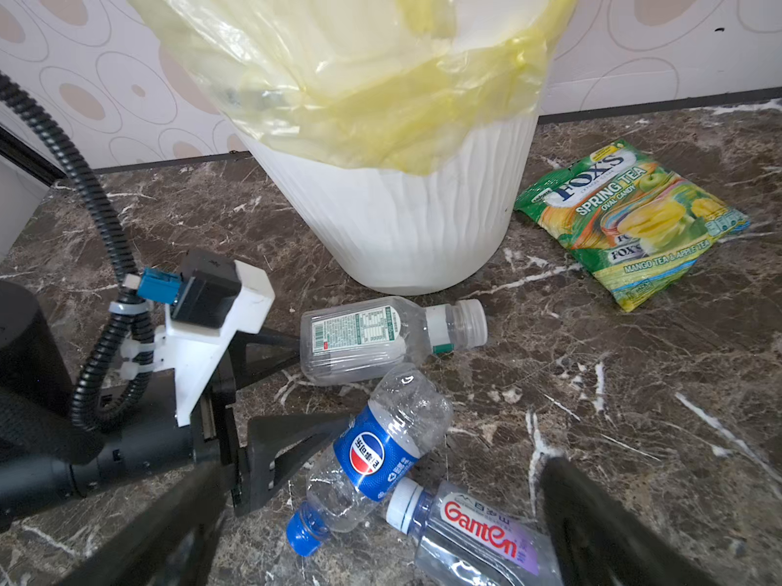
> An arrow drawn on the photo from the Pepsi bottle seen at [401, 424] to the snack packet seen at [636, 222] points which way horizontally, left or right?
(A) left
(B) right
(B) right
> If a scanner moves across this frame left to right, which of the snack packet seen at [636, 222] or the Pepsi bottle seen at [401, 424] gets scanned earlier?
(A) the snack packet
(B) the Pepsi bottle
(B) the Pepsi bottle
